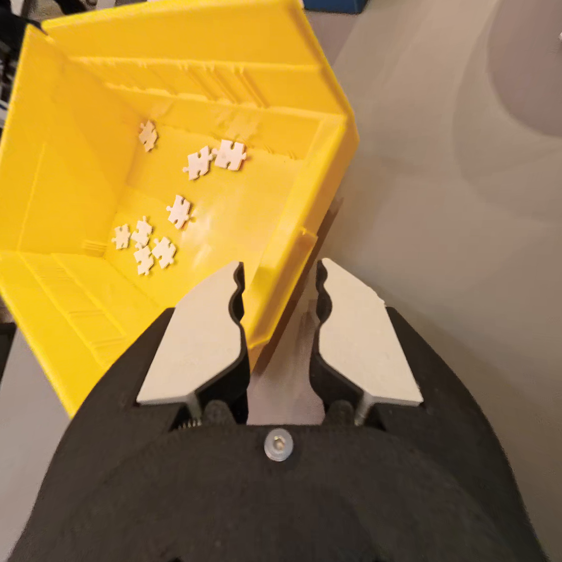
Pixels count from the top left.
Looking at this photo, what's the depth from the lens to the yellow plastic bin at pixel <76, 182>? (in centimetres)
26.2 cm

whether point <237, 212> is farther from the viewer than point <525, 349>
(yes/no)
Yes

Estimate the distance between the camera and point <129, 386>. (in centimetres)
6.4 cm

